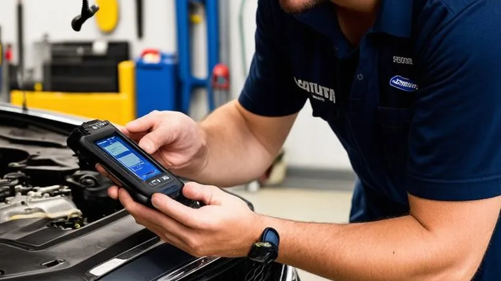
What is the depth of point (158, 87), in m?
4.629
